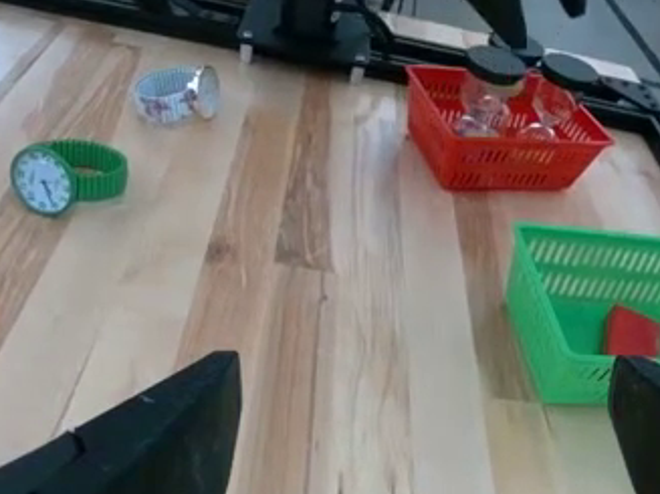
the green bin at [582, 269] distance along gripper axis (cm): 32.4
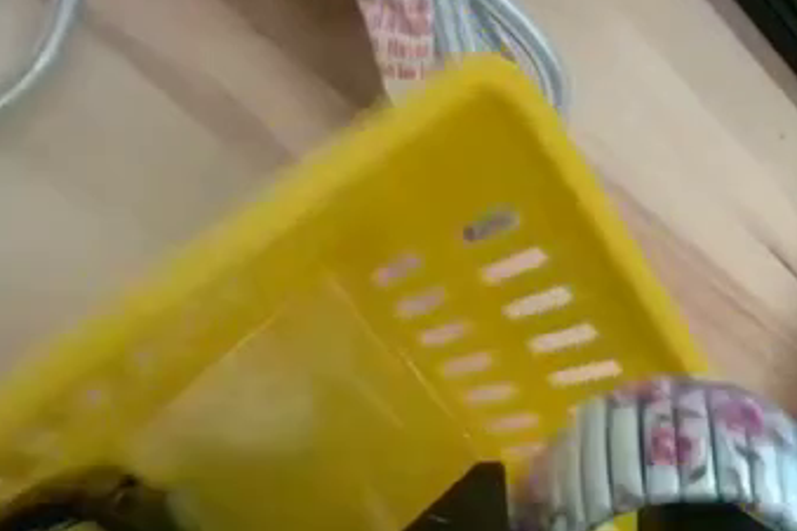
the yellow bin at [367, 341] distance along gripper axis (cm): 4.3
